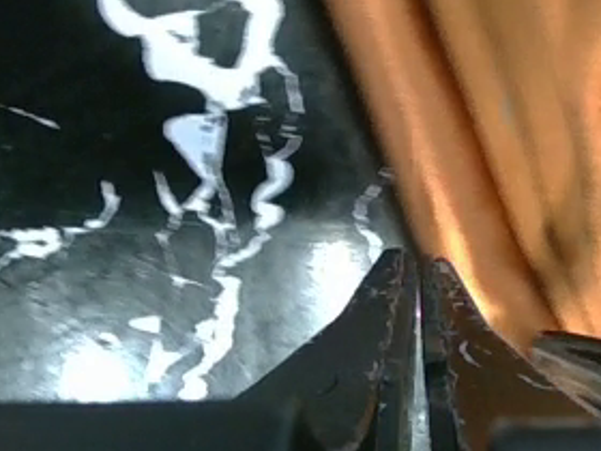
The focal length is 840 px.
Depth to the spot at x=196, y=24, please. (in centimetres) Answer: 12.3 centimetres.
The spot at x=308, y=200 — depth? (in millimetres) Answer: 150 millimetres.
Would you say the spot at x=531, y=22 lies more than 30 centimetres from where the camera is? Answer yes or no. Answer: No.
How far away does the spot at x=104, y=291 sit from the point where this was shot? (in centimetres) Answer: 13.8 centimetres.
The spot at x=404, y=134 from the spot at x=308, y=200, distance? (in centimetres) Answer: 2.2 centimetres.
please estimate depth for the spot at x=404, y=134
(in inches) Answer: 5.6 inches.
